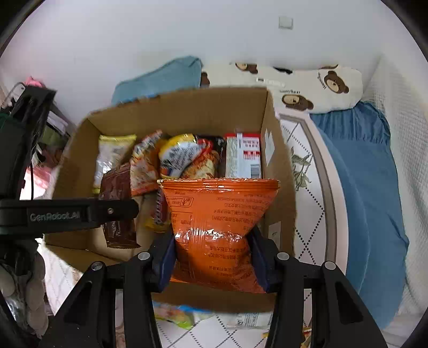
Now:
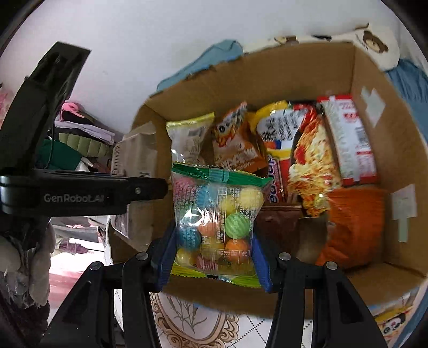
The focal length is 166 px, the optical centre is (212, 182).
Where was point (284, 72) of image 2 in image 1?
[194, 111]
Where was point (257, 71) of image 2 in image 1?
[171, 107]
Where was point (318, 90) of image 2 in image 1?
[228, 127]
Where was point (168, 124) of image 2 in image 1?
[100, 136]
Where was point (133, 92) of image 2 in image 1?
[93, 87]
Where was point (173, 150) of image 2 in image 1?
[98, 162]
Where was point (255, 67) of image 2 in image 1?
[170, 104]
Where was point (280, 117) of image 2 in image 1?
[184, 148]
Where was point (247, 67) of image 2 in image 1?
[163, 104]
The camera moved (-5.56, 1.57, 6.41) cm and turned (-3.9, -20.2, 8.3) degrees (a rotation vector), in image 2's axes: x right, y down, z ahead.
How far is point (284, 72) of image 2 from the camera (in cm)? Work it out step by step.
Same point in image 1: (194, 111)
Lens distortion: too large to triangulate
Estimated depth ≈ 16.6 cm
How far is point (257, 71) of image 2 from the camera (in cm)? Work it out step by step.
Same point in image 1: (171, 107)
Lens distortion: too large to triangulate
Estimated depth ≈ 17.2 cm
